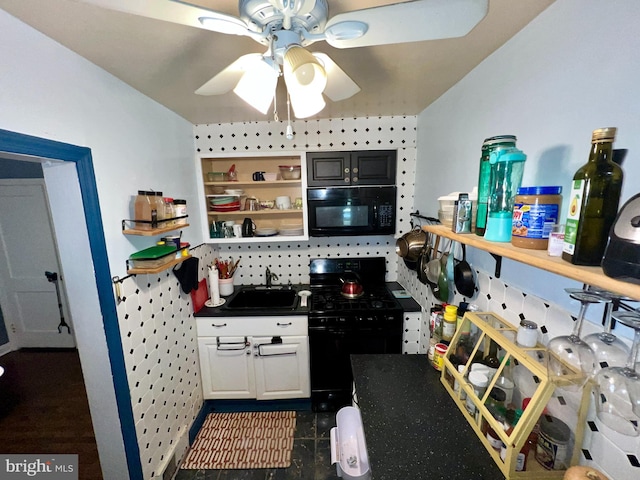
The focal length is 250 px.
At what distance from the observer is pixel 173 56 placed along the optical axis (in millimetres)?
1066

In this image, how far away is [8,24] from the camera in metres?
0.82

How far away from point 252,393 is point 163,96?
7.22 feet

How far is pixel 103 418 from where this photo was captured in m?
1.27

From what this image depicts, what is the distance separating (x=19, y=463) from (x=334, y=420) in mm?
1998

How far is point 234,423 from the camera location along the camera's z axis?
2.02m

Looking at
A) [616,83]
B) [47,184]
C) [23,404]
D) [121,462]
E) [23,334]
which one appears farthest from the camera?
[23,334]

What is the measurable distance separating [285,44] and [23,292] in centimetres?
398

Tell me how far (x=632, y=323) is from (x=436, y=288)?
3.43 ft

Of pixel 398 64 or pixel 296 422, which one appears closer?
pixel 398 64

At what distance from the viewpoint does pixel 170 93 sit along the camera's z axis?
1.46 metres

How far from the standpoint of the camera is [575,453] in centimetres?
72

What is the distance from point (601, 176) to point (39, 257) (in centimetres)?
425

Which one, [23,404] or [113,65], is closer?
[113,65]

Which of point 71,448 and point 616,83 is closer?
point 616,83

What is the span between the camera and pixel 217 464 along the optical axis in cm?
170

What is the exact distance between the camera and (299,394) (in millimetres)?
2055

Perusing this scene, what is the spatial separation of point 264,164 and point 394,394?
1994 millimetres

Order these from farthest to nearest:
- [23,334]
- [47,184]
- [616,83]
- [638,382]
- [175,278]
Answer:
[23,334] > [175,278] > [47,184] > [616,83] > [638,382]

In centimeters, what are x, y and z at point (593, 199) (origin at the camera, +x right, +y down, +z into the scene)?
(59, -9, 55)

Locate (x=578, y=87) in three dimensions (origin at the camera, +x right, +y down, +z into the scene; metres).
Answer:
(0.77, -0.45, 0.75)

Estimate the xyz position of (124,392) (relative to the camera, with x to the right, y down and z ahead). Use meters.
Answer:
(-0.98, 0.76, 1.26)

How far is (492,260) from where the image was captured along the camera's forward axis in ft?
3.81
